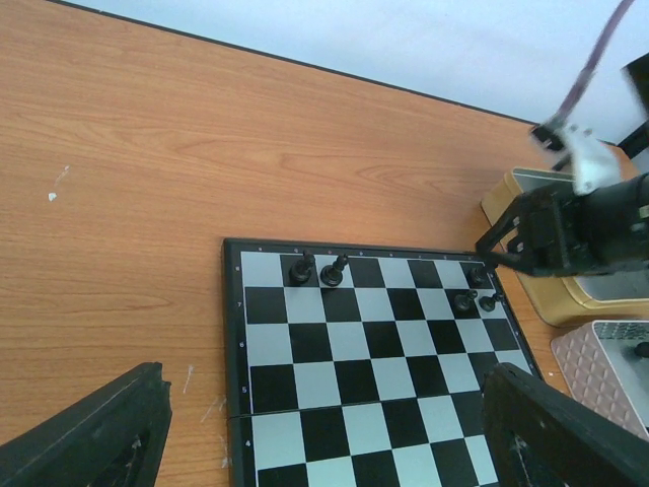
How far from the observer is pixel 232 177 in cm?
39.3

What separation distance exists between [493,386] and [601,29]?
2.425 feet

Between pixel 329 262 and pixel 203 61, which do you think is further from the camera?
pixel 203 61

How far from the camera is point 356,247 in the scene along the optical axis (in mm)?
371

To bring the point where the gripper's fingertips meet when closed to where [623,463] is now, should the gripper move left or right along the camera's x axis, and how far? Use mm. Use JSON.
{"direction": "right", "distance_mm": 42}

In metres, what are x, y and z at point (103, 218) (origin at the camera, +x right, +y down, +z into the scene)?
(-0.177, -0.021, 0.322)

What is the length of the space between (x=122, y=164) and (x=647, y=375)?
578 millimetres

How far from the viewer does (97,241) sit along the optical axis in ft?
1.012

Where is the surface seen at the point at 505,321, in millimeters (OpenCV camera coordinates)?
(178, 74, 381)

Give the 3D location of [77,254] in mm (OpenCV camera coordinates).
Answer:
(-184, 7, 297)

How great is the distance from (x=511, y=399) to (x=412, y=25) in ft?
1.958

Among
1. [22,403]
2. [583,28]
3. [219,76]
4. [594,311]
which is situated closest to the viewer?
[22,403]

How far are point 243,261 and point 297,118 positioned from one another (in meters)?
0.232

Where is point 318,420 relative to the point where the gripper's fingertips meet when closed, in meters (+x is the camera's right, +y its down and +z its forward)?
(-0.003, 0.085, 0.175)

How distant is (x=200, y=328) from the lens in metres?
0.297

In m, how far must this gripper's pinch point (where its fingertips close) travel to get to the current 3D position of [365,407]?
0.211

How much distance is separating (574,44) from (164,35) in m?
0.605

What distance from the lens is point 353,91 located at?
1.828ft

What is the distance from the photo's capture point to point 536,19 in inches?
22.54

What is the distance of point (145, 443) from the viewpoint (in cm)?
8.9

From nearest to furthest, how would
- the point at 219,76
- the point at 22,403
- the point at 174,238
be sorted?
the point at 22,403, the point at 174,238, the point at 219,76

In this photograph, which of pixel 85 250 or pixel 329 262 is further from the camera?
pixel 329 262

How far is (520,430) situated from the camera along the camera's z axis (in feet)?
0.269

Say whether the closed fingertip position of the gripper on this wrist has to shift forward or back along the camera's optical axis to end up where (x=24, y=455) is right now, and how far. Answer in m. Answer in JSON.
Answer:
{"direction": "back", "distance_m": 0.037}

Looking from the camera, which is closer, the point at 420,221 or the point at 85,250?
the point at 85,250

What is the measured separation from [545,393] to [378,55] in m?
0.609

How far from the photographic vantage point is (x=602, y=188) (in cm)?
28.5
